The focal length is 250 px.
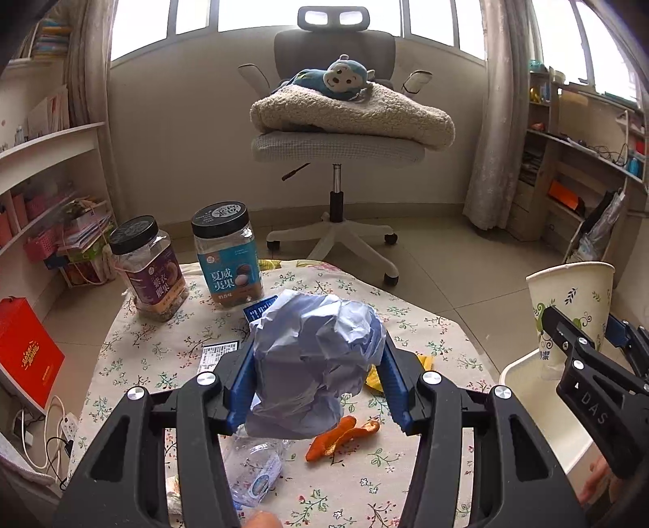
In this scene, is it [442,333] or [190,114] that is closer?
[442,333]

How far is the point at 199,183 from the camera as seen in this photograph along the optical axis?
1087 mm

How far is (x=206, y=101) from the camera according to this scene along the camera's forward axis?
0.871 meters

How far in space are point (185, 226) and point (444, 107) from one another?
1577 millimetres

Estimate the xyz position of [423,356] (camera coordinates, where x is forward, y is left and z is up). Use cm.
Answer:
(31.6, -14.6, -12.3)

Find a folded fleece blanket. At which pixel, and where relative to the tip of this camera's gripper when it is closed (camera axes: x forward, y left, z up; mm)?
(357,115), offset (382, -90, 402)

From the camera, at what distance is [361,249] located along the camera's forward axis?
0.887 metres

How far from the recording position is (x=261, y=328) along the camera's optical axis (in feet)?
0.316

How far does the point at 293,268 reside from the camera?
0.494 m

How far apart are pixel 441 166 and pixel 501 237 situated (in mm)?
571

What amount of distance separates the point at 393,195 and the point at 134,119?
4.757 feet

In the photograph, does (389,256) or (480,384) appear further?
(389,256)

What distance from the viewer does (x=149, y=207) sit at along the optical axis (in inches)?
42.04

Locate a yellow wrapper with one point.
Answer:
(375,377)

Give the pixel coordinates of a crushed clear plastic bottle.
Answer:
(255, 466)

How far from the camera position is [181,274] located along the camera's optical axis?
0.408 meters

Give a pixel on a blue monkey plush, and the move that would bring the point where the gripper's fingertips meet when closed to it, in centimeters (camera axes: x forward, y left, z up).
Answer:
(337, 77), offset (38.0, -4.8, 53.3)

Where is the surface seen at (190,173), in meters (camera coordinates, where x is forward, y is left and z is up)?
(1.047, 0.632, 0.468)

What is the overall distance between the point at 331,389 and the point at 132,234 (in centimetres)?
37.3

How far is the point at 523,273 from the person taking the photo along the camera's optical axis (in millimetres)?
931

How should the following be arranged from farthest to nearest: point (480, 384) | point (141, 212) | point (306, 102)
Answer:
1. point (141, 212)
2. point (306, 102)
3. point (480, 384)
